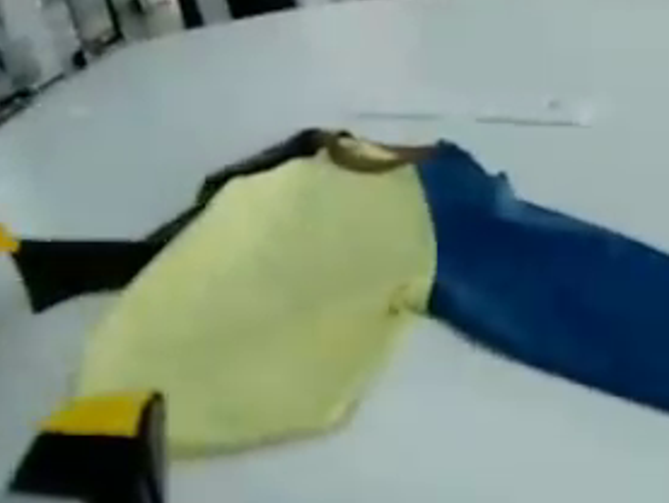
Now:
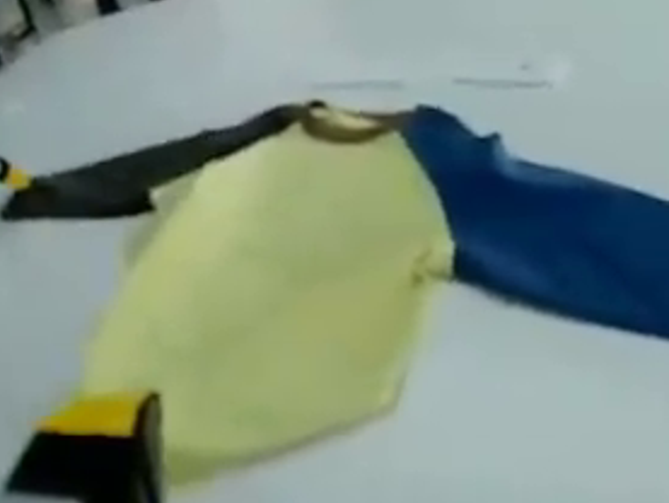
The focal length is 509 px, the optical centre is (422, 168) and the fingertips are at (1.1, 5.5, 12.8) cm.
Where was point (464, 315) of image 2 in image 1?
[434, 352]
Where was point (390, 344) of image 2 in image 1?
[353, 368]
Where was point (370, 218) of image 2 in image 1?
[368, 246]
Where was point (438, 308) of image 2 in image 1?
[408, 341]
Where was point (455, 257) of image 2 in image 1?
[431, 292]
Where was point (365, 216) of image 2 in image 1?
[364, 243]
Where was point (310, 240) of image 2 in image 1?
[306, 261]
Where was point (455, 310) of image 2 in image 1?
[425, 346]
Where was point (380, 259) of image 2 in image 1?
[364, 287]
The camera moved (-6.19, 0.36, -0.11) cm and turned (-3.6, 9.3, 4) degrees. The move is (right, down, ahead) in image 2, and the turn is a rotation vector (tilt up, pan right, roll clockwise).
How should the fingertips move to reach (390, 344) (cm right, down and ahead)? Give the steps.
In image 1: (353, 368)
Lens distortion: small
With the camera's turn undone = (353, 368) rotated by (3.6, -9.3, -4) degrees = (282, 345)
Disparity in x = 282 - 390 = -108 px
Pixels from centre = 282 - 422 = -140 px
Depth = (focal length * move right - pixels from centre * move ahead) / disparity = (509 * (-6.19) - (-140) * (-0.11)) / (-108) = (-3150.71 - 15.4) / (-108) = -3166.11 / (-108) = 29.3 cm
Right of the camera ~ -1.9 cm
Down from the camera ~ 10.6 cm
From the fingertips = (right, down, depth) - fingertips = (-1.9, 10.6, 29.3) - (1.1, 5.5, 12.8) = (-3.0, 5.1, 16.5) cm
Would the fingertips close on that exact spot? no
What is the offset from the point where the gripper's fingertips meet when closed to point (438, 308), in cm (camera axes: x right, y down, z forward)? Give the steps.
In image 1: (408, 341)
Lens distortion: small
With the camera's turn undone = (408, 341) rotated by (3.6, -9.3, -4) degrees = (336, 312)
Disparity in x = 336 - 438 = -102 px
Pixels from centre = 336 - 422 = -86 px
Depth = (focal length * move right - pixels from centre * move ahead) / disparity = (509 * (-6.19) - (-86) * (-0.11)) / (-102) = (-3150.71 - 9.46) / (-102) = -3160.17 / (-102) = 31.0 cm
Right of the camera ~ 1.0 cm
Down from the camera ~ 8.8 cm
From the fingertips = (right, down, depth) - fingertips = (1.0, 8.8, 31.0) - (1.1, 5.5, 12.8) = (-0.1, 3.3, 18.2) cm
Would the fingertips close on that exact spot? no
